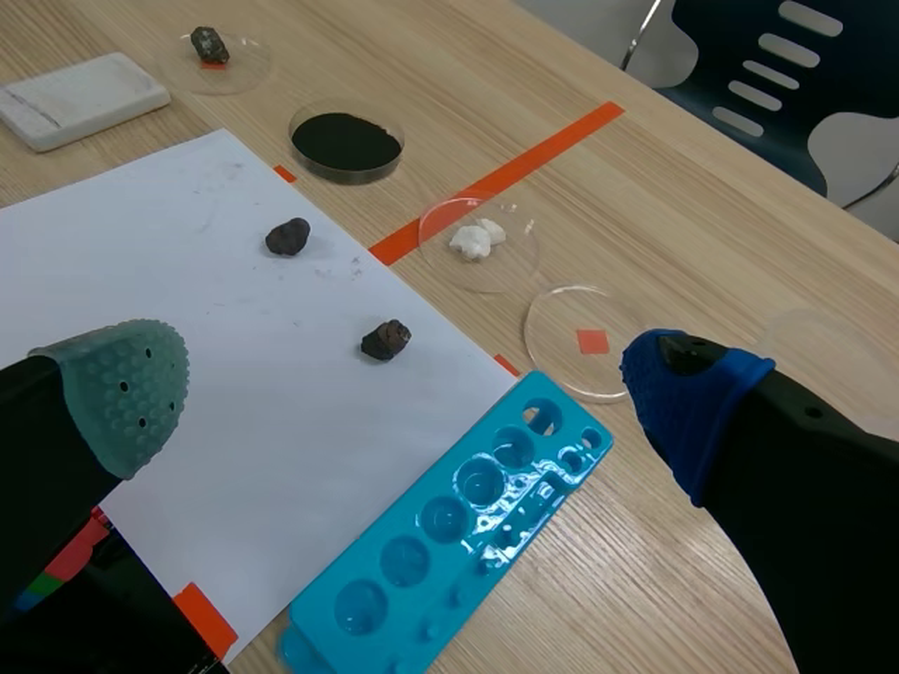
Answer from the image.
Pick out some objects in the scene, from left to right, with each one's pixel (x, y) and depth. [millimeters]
dark rock: [210, 48], 447 mm
clear petri dish: [249, 65], 466 mm
dark rock: [290, 238], 354 mm
white paper sheet: [322, 386], 320 mm
petri dish with black powder: [347, 142], 432 mm
dark rock: [384, 343], 323 mm
blue test tube rack: [408, 584], 203 mm
white rock: [472, 242], 388 mm
white rock: [496, 235], 402 mm
clear petri dish: [510, 264], 401 mm
clear petri dish: [576, 334], 378 mm
black chair: [766, 73], 1044 mm
clear petri dish: [828, 355], 417 mm

